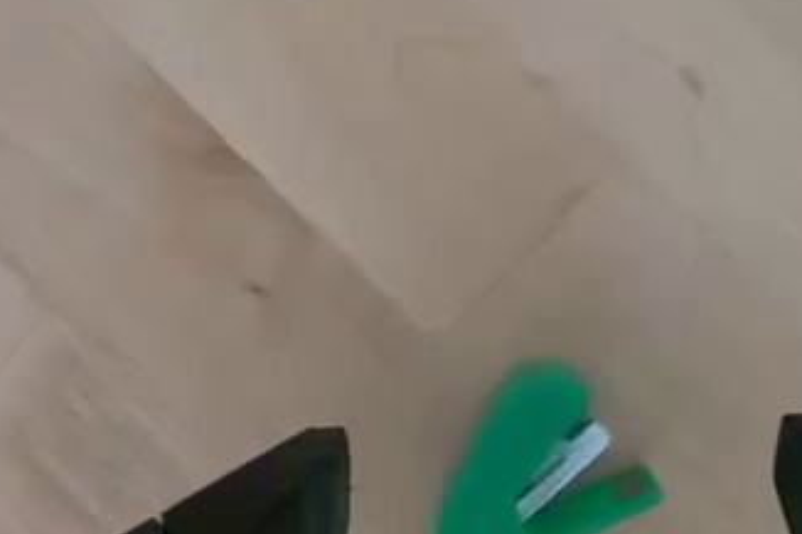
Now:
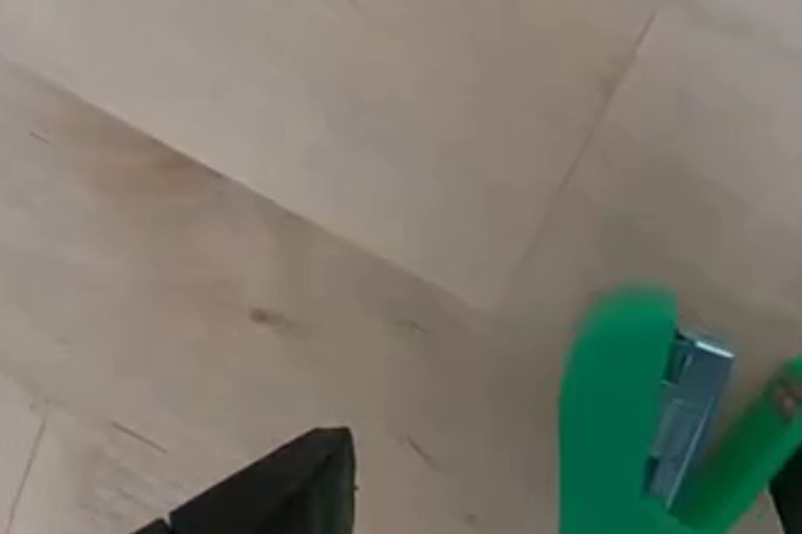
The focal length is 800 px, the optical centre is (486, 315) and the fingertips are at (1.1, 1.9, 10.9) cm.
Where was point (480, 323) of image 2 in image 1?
[423, 343]
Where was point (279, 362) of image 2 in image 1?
[253, 328]
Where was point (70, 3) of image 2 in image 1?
[180, 6]
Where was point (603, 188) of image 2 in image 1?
[543, 280]
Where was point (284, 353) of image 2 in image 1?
[259, 321]
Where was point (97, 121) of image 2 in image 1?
[169, 98]
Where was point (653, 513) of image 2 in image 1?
[513, 520]
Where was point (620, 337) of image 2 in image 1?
[544, 400]
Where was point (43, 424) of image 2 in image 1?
[34, 321]
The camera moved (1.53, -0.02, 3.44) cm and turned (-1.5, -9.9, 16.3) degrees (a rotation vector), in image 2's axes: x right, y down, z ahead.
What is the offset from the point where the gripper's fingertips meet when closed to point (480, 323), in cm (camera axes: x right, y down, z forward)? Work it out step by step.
Same point in image 1: (423, 343)
Lens distortion: small
With the camera's turn undone = (423, 343) rotated by (1.5, 9.9, -16.3) degrees = (567, 319)
Disparity in x = 567 - 480 = 87 px
Pixels from centre = 567 - 486 = 81 px
Depth = (focal length * move right - pixels from centre * move ahead) / disparity = (800 * 1.53 - 81 * 3.44) / 87 = (1224 - 278.64) / 87 = 945.36 / 87 = 10.9 cm
Right of the camera = (x - centre x) * depth / focal length = (480 - 486) * 10.9 / 800 = -0.1 cm
Down from the camera = (y - centre y) * depth / focal length = (323 - 315) * 10.9 / 800 = 0.1 cm
Offset = (right, down, depth) - fingertips = (-0.1, 0.1, 10.9) - (1.1, 1.9, 10.9) = (-1.2, -1.8, 0.0) cm
Between the fingers? maybe
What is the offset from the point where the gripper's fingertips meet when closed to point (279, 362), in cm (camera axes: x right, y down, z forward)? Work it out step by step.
Same point in image 1: (253, 328)
Lens distortion: small
With the camera's turn undone = (253, 328) rotated by (1.5, 9.9, -16.3) degrees = (405, 351)
Disparity in x = 405 - 279 = 126 px
Pixels from centre = 405 - 486 = -81 px
Depth = (focal length * move right - pixels from centre * move ahead) / disparity = (800 * 1.53 - (-81) * 3.44) / 126 = (1224 - (-278.64)) / 126 = 1502.64 / 126 = 11.9 cm
Right of the camera = (x - centre x) * depth / focal length = (279 - 486) * 11.9 / 800 = -3.1 cm
Down from the camera = (y - centre y) * depth / focal length = (362 - 315) * 11.9 / 800 = 0.7 cm
Offset = (right, down, depth) - fingertips = (-3.1, 0.7, 11.9) - (1.1, 1.9, 10.9) = (-4.2, -1.2, 1.0) cm
Between the fingers? maybe
